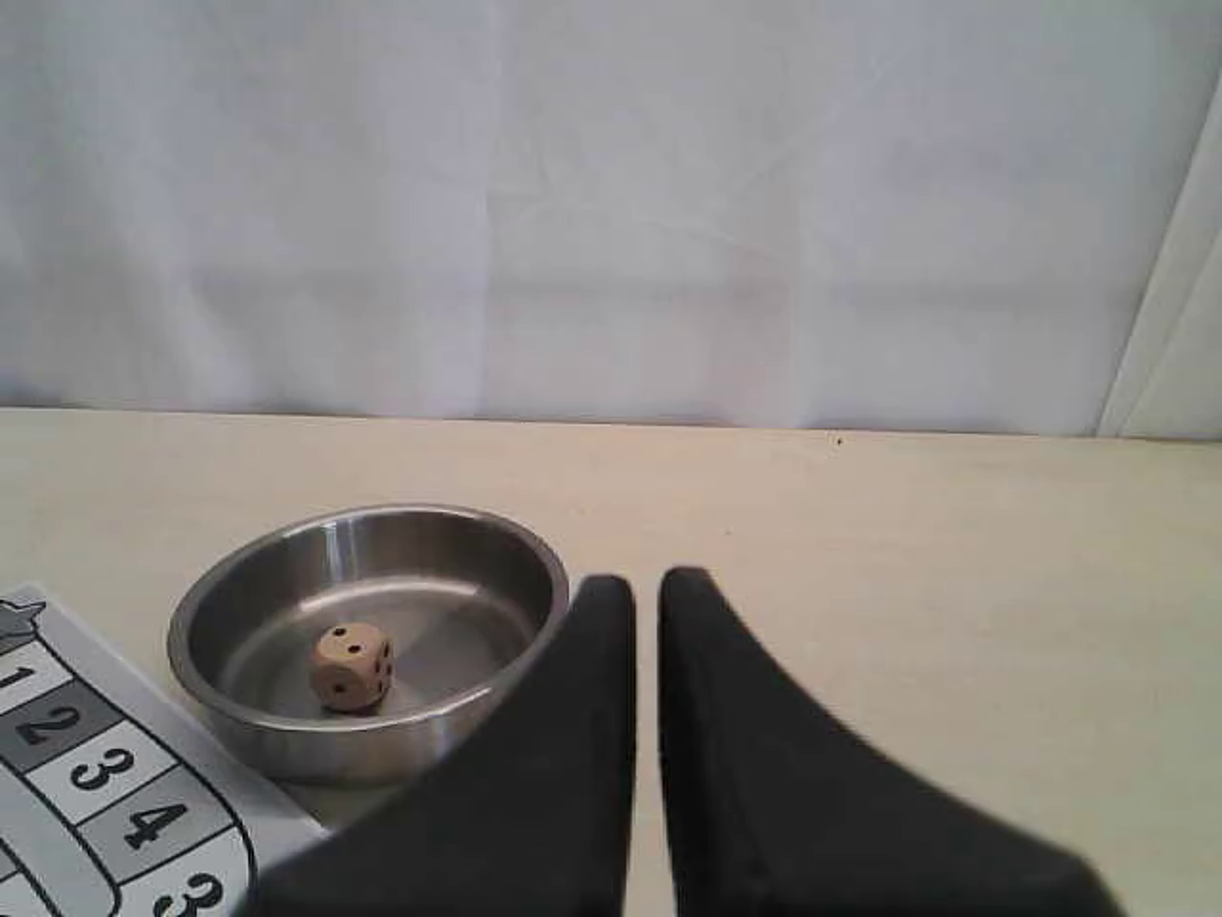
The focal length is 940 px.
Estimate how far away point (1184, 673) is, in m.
0.47
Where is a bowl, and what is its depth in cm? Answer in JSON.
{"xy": [382, 742], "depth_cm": 36.5}
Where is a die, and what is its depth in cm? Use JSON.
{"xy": [354, 669], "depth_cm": 41.3}
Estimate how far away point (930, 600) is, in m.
0.52
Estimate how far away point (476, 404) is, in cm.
73.5
